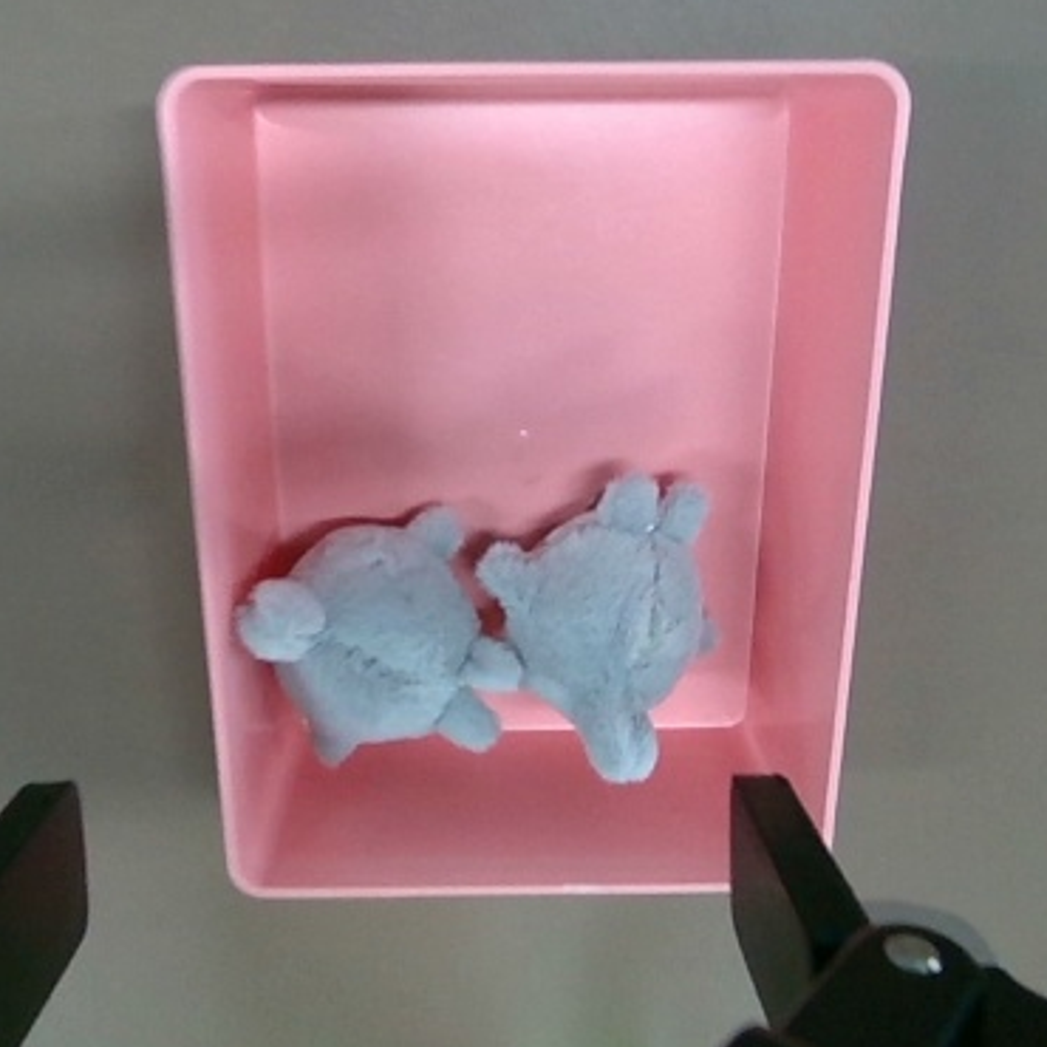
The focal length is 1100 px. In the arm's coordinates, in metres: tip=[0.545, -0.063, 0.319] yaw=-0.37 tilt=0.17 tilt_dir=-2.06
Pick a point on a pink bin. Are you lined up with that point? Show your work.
Pink bin: at (476, 287)
Spot straight below the gripper: (459, 330)
Gap right in the picture ≈ 0.008 m
Gap up in the picture ≈ 0.019 m
Picture right, in the arm's axes = (cos(yaw), sin(yaw)) = (cos(-0.37), sin(-0.37)) = (0.932, -0.362)
Picture up, in the arm's axes = (-sin(yaw), cos(yaw)) = (0.362, 0.932)
Move = gap right × picture right + gap up × picture up = 0.008 × (0.932, -0.362) + 0.019 × (0.362, 0.932) = (0.014, 0.015) m
Target = tip + move = (0.545, -0.063) + (0.014, 0.015) = (0.559, -0.048) m
Length of the move = √(0.014² + 0.015²) = 0.021 m
Lined up (within 0.02 m)? 0.021 ≥ 0.02, so no
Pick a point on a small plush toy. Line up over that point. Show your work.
Small plush toy: at (369, 632)
Spot straight below the gripper: (459, 330)
Gap right in the picture ≈ -0.036 m
Gap up in the picture ≈ -0.108 m
Picture right, in the arm's axes = (cos(yaw), sin(yaw)) = (cos(-0.37), sin(-0.37)) = (0.932, -0.362)
Picture up, in the arm's axes = (-sin(yaw), cos(yaw)) = (0.362, 0.932)
Move = gap right × picture right + gap up × picture up = -0.036 × (0.932, -0.362) + (-0.108) × (0.362, 0.932) = (-0.073, -0.088) m
Target = tip + move = (0.545, -0.063) + (-0.073, -0.088) = (0.472, -0.151) m
Length of the move = √((-0.073)² + (-0.088)²) = 0.114 m
Lined up to begin with (within 0.02 m)? 0.114 ≥ 0.02, so no
